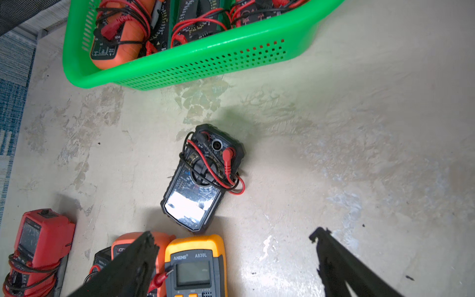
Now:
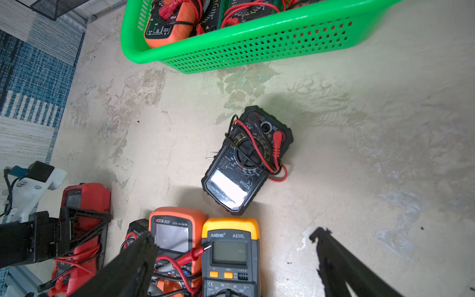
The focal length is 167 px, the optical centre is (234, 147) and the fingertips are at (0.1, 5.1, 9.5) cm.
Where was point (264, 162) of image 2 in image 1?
[217, 180]
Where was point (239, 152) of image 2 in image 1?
[194, 172]
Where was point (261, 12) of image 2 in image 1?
[207, 27]
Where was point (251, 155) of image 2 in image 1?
[205, 174]
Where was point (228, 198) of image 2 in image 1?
[188, 218]
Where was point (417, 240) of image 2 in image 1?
[360, 236]
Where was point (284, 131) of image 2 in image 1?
[234, 147]
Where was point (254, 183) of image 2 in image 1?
[213, 200]
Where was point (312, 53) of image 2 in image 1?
[260, 65]
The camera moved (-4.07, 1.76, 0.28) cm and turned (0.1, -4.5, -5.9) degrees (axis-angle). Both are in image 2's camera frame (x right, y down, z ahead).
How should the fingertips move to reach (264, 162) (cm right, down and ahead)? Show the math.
In image 1: (217, 180)
Lens distortion: small
Without the rotation = (217, 180) rotated by (-0.1, 4.5, 5.9) degrees = (227, 179)
Disparity in x = 227 − 264 = -37 px
Pixels from centre = 227 − 234 = -7 px
Depth = (focal length × move right − pixels from centre × move ahead) / disparity = (167 × (-4.07) − (-7) × 0.28) / (-37) = (-679.69 − (-1.96)) / (-37) = -677.73 / (-37) = 18.3 cm
Right of the camera = (x − centre x) × depth / focal length = (264 − 234) × 18.3 / 167 = 3.3 cm
Down from the camera = (y − centre y) × depth / focal length = (162 − 147) × 18.3 / 167 = 1.6 cm
From the fingertips = (right, down, depth) − fingertips = (3.3, 1.6, 18.3) − (0.1, 5.1, 9.5) = (3.2, -3.5, 8.8) cm
Between the fingers? no
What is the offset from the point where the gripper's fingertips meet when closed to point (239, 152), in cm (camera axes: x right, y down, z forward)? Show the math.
In image 1: (194, 172)
Lens distortion: small
Without the rotation = (194, 172) rotated by (-0.1, 4.5, 5.9) degrees = (205, 168)
Disparity in x = 205 − 239 = -34 px
Pixels from centre = 205 − 234 = -29 px
Depth = (focal length × move right − pixels from centre × move ahead) / disparity = (167 × (-4.07) − (-29) × 0.28) / (-34) = (-679.69 − (-8.12)) / (-34) = -671.57 / (-34) = 19.8 cm
Right of the camera = (x − centre x) × depth / focal length = (239 − 234) × 19.8 / 167 = 0.6 cm
Down from the camera = (y − centre y) × depth / focal length = (152 − 147) × 19.8 / 167 = 0.6 cm
From the fingertips = (right, down, depth) − fingertips = (0.6, 0.6, 19.8) − (0.1, 5.1, 9.5) = (0.5, -4.5, 10.3) cm
Between the fingers? no
